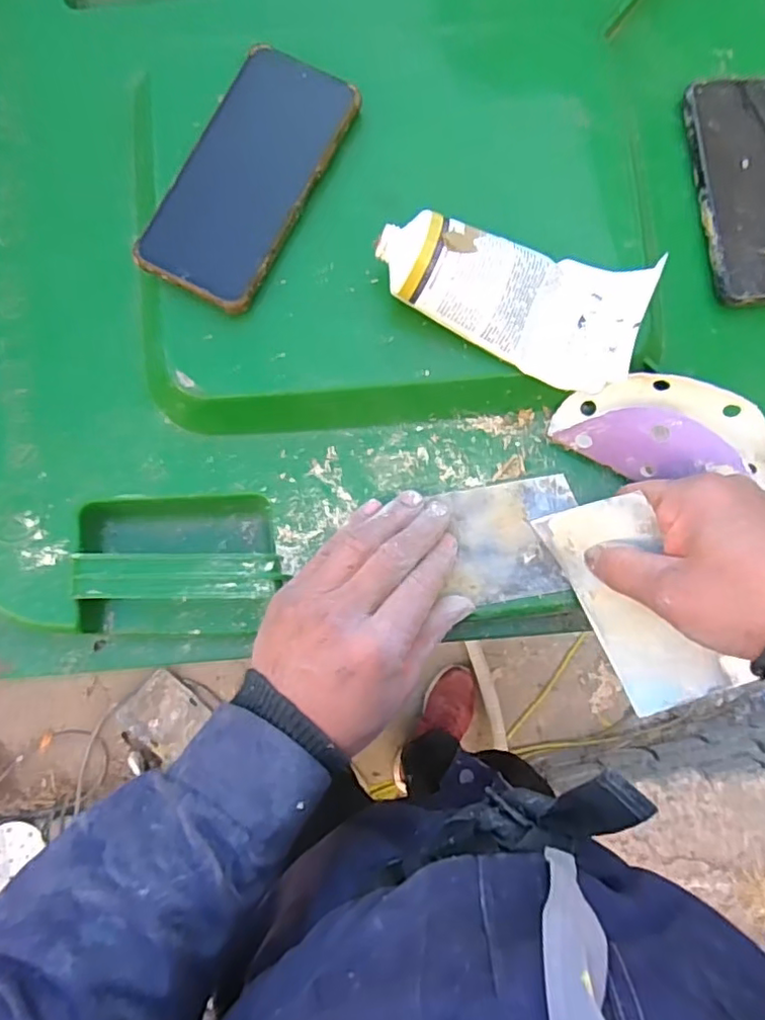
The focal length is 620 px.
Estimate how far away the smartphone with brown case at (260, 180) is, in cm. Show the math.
Endpoints: (312, 66), (185, 290)
Physical size ≈ 16.0 cm
Size in the image = sqrt((312 - 185)^2 + (290 - 66)^2) = 257 px
Depth = focal length * physical size / size in the image = 620 * 16.0 / 257 = 38.6 cm
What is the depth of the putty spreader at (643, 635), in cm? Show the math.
Endpoints: (589, 502), (698, 698)
Physical size ≈ 13.1 cm
Size in the image = sqrt((698 - 589)^2 + (698 - 502)^2) = 224 px
Depth = focal length * physical size / size in the image = 620 * 13.1 / 224 = 36.3 cm
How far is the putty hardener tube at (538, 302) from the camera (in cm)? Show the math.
Endpoints: (375, 256), (648, 310)
Physical size ≈ 16.4 cm
Size in the image = sqrt((648 - 375)^2 + (310 - 256)^2) = 278 px
Depth = focal length * physical size / size in the image = 620 * 16.4 / 278 = 36.6 cm
